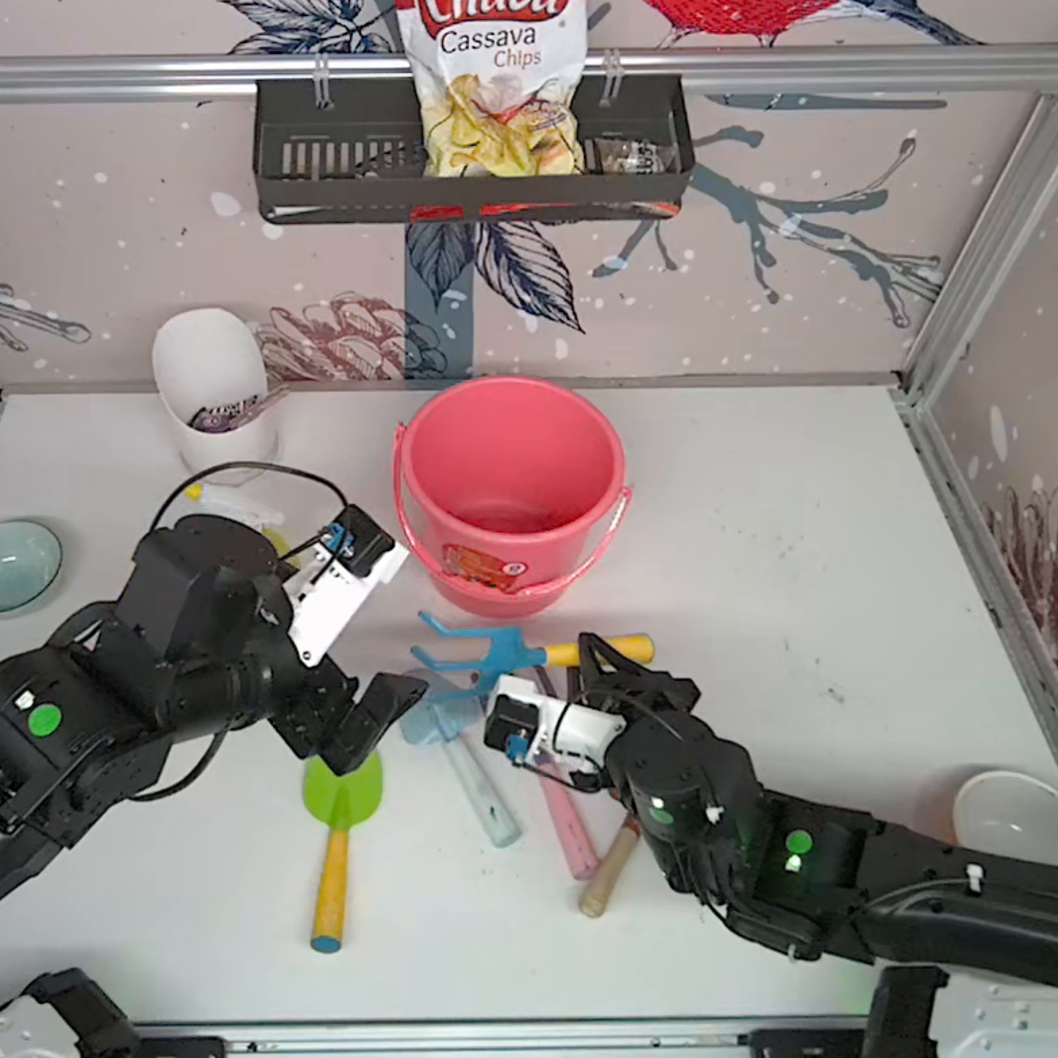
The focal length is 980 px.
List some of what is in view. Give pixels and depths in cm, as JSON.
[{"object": "red cassava chips bag", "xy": [496, 37], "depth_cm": 83.5}]
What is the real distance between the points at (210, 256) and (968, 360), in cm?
92.5
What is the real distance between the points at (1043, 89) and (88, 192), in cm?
98.2
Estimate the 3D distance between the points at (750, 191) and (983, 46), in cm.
25.0
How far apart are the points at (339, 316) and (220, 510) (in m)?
0.40
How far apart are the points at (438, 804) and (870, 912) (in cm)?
42.6
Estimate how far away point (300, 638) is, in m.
0.59
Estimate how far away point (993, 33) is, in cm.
95.6
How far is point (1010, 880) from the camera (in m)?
0.52
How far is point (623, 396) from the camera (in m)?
1.26
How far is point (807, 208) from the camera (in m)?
1.13
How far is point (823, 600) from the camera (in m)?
1.05
